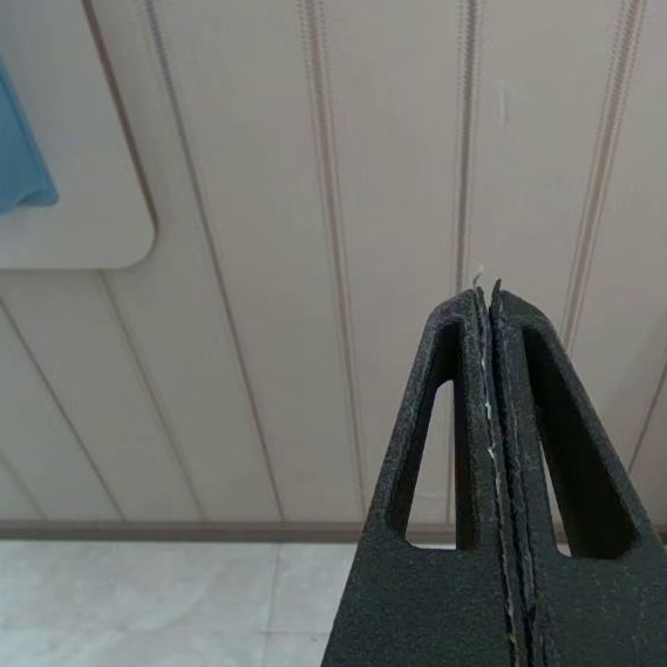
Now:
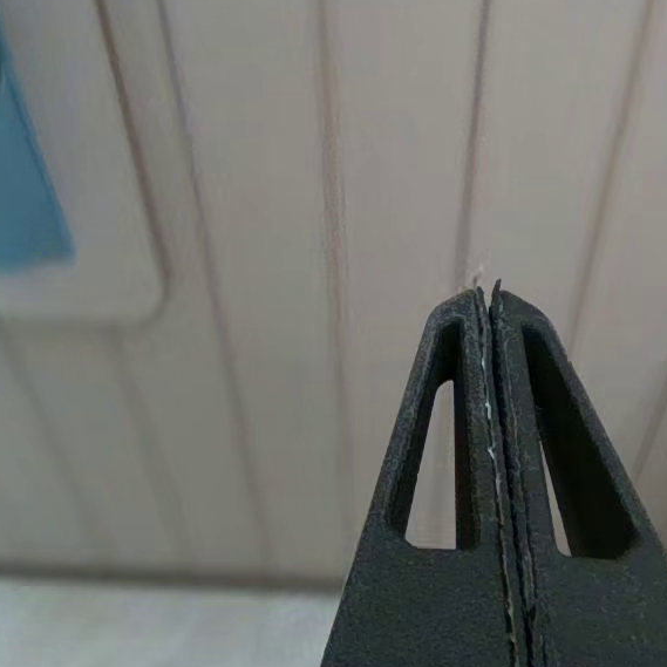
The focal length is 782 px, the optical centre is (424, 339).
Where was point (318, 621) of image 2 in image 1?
[334, 572]
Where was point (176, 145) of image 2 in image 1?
[155, 75]
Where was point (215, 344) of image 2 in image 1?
[211, 288]
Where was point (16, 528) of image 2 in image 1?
[27, 487]
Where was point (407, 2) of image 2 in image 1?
out of view
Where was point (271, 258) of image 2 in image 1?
[263, 194]
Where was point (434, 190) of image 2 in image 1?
[431, 111]
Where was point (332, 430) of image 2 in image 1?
[338, 374]
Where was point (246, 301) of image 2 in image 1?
[241, 242]
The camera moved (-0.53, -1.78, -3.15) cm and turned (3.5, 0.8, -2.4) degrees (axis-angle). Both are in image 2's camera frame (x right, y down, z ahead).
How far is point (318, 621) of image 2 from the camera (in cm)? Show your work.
In image 1: (334, 572)
Lens distortion: small
Without the rotation = (334, 572) rotated by (-3.5, -0.8, 2.4) degrees = (310, 621)
Parallax in x = 310 − 318 = -8 px, too small to triangulate
Depth by eye ≈ 117.4 cm
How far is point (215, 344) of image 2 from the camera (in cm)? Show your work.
In image 1: (211, 288)
Lens distortion: small
Without the rotation = (211, 288) rotated by (-3.5, -0.8, 2.4) degrees = (201, 327)
Parallax in y = 327 − 344 = -17 px
Pixels from centre = 327 − 339 = -12 px
Depth = (focal length × move down − pixels from centre × move ahead) / parallax = (782 × (-1.78) − (-12) × (-3.15)) / (-17) = (-1391.96 − 37.8) / (-17) = -1429.76 / (-17) = 84.1 cm
